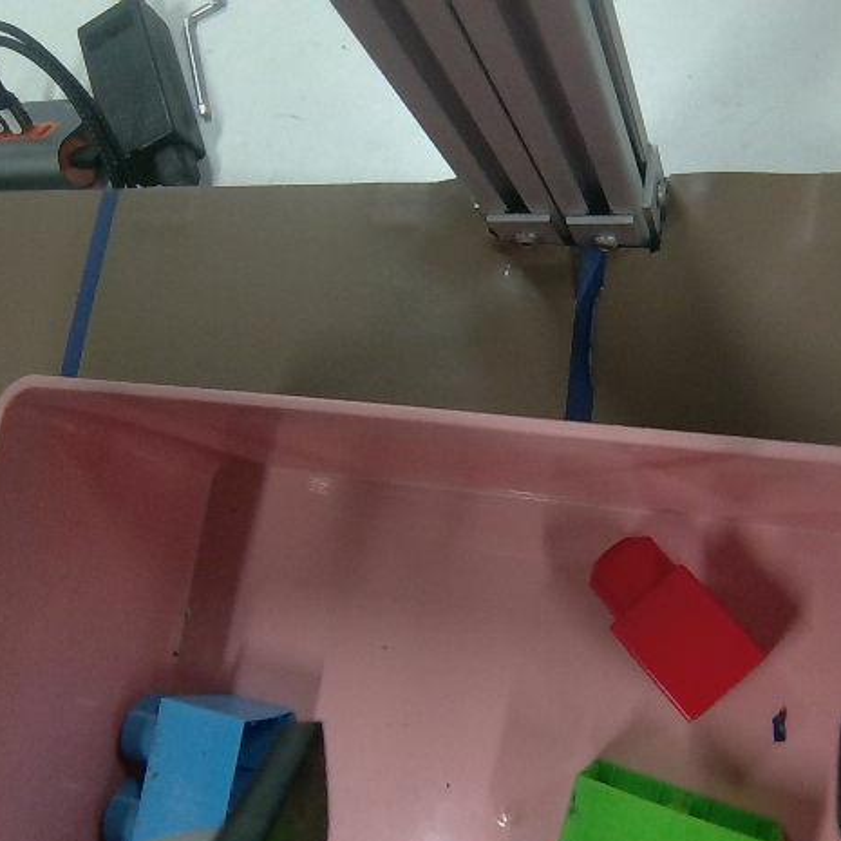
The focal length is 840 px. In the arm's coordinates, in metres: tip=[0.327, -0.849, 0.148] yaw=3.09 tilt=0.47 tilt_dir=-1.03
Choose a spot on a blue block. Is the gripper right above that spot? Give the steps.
Blue block: at (205, 746)
Where the gripper would land: (667, 705)
Gap right in the image ≈ -0.161 m
Gap up in the image ≈ -0.011 m
Image right, in the arm's axes = (cos(yaw), sin(yaw)) = (cos(3.09), sin(3.09)) = (-0.999, 0.052)
Image up, in the arm's axes = (-sin(yaw), cos(yaw)) = (-0.052, -0.999)
Move = gap right · image right + gap up · image up = -0.161 · (-0.999, 0.052) + (-0.011) · (-0.052, -0.999) = (0.161, 0.003) m
New position = tip + move = (0.327, -0.849) + (0.161, 0.003) = (0.488, -0.846) m
Length of the move = √(0.161² + 0.003²) = 0.161 m
Lined up (within 0.02 m)? 0.161 ≥ 0.02, so no
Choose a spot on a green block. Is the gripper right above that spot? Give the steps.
Green block: at (630, 822)
Where the gripper would land: (667, 705)
Gap right in the image ≈ -0.009 m
Gap up in the image ≈ -0.033 m
Image right, in the arm's axes = (cos(yaw), sin(yaw)) = (cos(3.09), sin(3.09)) = (-0.999, 0.052)
Image up, in the arm's axes = (-sin(yaw), cos(yaw)) = (-0.052, -0.999)
Move = gap right · image right + gap up · image up = -0.009 · (-0.999, 0.052) + (-0.033) · (-0.052, -0.999) = (0.011, 0.032) m
New position = tip + move = (0.327, -0.849) + (0.011, 0.032) = (0.338, -0.817) m
Length of the move = √(0.011² + 0.032²) = 0.034 m
Lined up (within 0.02 m)? 0.034 ≥ 0.02, so no
